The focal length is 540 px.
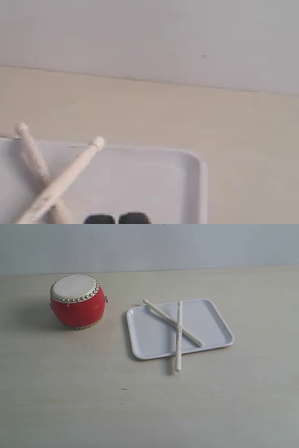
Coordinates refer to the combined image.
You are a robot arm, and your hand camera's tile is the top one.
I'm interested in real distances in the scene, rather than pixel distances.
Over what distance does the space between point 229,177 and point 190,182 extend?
0.039 metres

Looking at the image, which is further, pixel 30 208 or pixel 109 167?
pixel 109 167

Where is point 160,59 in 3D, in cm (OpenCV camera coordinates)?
(1.4, -6.8, 71.0)

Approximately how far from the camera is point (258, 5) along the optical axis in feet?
2.101

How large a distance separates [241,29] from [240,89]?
0.268 feet

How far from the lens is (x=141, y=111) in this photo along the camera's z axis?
653 mm

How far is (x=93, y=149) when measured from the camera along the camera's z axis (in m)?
0.504

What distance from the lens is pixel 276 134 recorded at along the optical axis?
23.89 inches

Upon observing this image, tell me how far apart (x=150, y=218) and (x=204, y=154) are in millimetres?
124

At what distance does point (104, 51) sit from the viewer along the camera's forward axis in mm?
724

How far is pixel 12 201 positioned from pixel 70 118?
171 millimetres

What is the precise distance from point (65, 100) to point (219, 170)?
0.776 feet

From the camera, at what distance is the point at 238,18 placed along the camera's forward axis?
0.655 m

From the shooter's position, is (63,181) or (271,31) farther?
(271,31)

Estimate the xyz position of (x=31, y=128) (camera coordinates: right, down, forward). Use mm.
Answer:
(-135, 18, 611)

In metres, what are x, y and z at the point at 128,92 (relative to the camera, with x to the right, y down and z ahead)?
(-0.028, -0.025, 0.701)

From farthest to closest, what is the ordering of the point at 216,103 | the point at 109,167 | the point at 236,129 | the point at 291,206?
the point at 216,103 > the point at 236,129 > the point at 109,167 > the point at 291,206

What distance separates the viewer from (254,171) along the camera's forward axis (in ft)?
1.758

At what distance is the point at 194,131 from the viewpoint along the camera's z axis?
0.609 m

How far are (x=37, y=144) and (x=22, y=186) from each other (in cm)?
7.6

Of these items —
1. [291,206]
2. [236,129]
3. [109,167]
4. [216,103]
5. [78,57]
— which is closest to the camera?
[291,206]

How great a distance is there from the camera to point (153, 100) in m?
0.682

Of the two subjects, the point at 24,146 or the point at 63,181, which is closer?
the point at 63,181
